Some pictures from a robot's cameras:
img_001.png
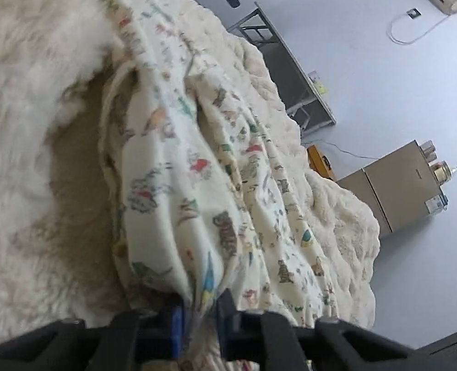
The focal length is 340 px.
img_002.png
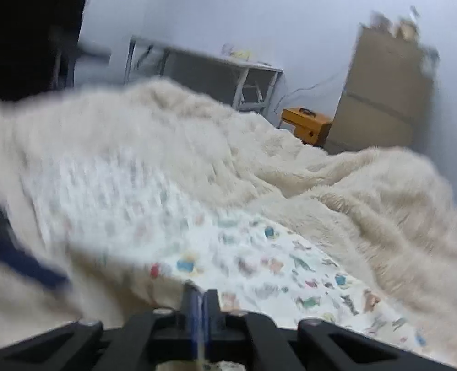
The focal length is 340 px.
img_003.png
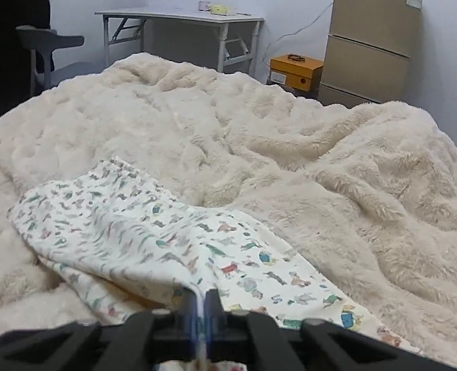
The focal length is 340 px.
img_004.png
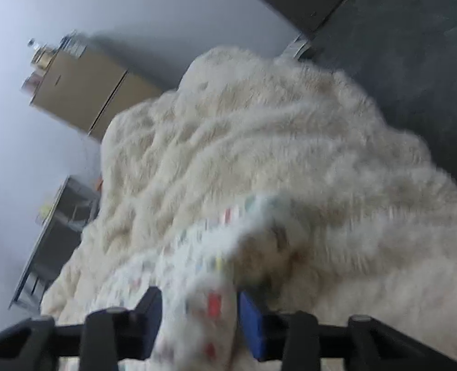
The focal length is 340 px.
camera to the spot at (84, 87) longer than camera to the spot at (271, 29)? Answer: no
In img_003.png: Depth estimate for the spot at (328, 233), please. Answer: around 0.41 m
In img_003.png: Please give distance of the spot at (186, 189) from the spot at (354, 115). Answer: around 0.37 m
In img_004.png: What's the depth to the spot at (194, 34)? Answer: around 1.82 m
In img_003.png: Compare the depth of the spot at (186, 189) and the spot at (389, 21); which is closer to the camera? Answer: the spot at (186, 189)
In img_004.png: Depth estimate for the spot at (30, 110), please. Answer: around 1.84 m
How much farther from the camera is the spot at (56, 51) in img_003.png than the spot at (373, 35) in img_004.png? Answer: 0.63 m
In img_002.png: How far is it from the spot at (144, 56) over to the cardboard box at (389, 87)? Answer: around 1.60 m
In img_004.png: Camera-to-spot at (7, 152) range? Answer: around 1.93 m
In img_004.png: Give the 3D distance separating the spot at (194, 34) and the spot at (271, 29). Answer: around 0.45 m
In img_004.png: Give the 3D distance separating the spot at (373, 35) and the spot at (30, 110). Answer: around 1.97 m
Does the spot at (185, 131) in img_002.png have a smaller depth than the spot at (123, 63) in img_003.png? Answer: yes
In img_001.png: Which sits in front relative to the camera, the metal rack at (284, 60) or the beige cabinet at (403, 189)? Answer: the beige cabinet
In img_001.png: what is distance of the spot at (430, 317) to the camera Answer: around 1.71 m
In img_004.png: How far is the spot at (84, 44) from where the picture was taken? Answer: around 1.40 m
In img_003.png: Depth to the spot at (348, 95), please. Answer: around 1.47 m
